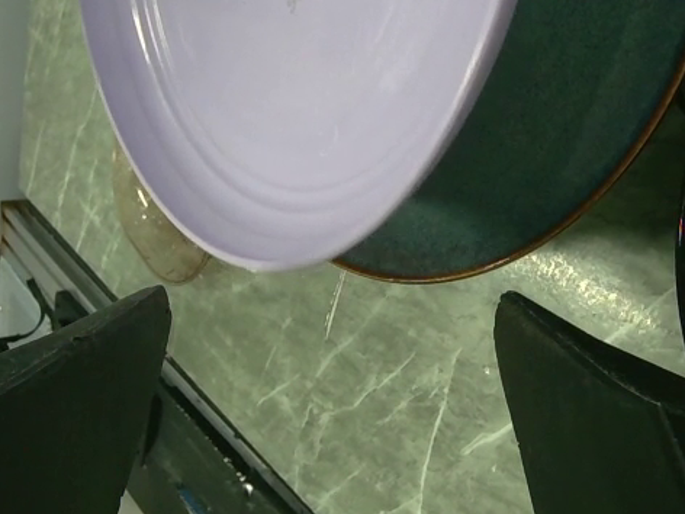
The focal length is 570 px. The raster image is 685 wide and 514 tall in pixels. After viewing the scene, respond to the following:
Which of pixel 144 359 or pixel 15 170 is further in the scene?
pixel 15 170

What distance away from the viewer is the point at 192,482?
0.439 m

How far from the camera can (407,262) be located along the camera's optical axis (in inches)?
8.20

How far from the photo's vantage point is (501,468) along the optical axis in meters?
0.253

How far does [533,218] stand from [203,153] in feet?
0.380

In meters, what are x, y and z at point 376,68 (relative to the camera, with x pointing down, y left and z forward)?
(-0.047, -0.009, 0.141)

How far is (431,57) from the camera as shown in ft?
0.400

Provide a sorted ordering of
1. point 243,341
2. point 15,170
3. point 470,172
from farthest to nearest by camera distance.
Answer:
point 15,170
point 243,341
point 470,172

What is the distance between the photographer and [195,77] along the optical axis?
20.6 cm

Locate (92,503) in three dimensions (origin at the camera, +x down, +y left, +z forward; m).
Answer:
(0.046, 0.047, 0.109)

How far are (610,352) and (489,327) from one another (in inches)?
5.94

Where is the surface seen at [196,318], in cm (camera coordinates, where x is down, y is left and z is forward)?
(4.4, 10.6, 41.6)

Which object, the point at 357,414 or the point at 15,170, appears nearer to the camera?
the point at 357,414

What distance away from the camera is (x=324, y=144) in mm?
161

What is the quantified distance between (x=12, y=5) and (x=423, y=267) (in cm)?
60.7

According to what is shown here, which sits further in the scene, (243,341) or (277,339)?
(243,341)

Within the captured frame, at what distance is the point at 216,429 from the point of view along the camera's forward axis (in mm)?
418

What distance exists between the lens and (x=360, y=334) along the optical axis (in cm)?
30.3

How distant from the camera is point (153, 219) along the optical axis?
1.404 ft

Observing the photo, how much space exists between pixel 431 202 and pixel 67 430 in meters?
0.144

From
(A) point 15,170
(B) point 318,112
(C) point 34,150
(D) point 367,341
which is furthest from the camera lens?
(A) point 15,170

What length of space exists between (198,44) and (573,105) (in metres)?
0.129

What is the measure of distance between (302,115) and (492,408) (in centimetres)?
15.8
